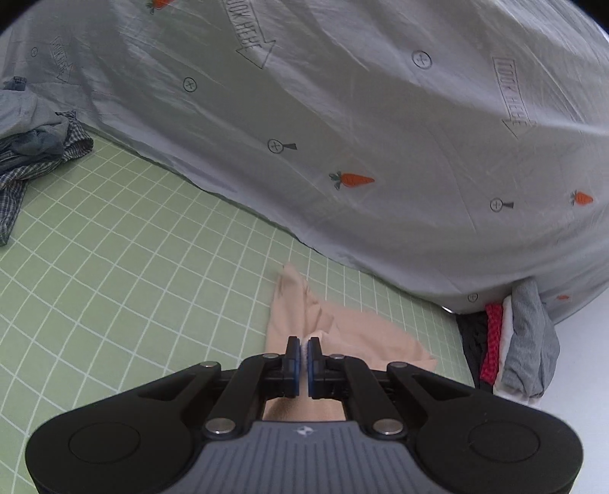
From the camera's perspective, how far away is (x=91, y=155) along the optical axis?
0.371 metres

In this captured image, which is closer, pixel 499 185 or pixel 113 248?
pixel 113 248

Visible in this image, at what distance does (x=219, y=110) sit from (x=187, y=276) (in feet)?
0.908

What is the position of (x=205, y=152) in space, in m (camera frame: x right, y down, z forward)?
(-0.175, -0.224, 0.456)

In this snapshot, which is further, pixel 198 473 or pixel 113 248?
pixel 113 248

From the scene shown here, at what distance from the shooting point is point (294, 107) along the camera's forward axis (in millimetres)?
370

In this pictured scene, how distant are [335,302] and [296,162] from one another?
0.244 meters

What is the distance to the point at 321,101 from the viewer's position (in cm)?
35.5

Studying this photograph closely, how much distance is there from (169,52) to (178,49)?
19 millimetres

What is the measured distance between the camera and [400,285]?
0.590 meters

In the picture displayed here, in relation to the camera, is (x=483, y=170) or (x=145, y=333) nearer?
(x=145, y=333)

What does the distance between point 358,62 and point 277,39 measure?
4.59 inches

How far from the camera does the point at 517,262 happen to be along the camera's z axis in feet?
1.628

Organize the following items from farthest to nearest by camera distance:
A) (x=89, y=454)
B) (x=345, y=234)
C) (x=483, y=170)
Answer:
(x=345, y=234) → (x=483, y=170) → (x=89, y=454)

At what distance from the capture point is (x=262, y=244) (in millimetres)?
468

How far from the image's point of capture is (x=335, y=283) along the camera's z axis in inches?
20.09

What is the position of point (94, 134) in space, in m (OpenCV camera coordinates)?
(-0.414, -0.285, 0.399)

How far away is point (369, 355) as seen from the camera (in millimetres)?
438

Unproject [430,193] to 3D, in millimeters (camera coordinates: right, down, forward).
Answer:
(216, -144, 436)

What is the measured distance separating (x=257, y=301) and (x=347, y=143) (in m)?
0.274

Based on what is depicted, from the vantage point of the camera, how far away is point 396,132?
1.214ft

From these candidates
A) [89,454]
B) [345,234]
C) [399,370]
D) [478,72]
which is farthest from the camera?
[345,234]

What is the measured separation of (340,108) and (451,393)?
15.76 inches
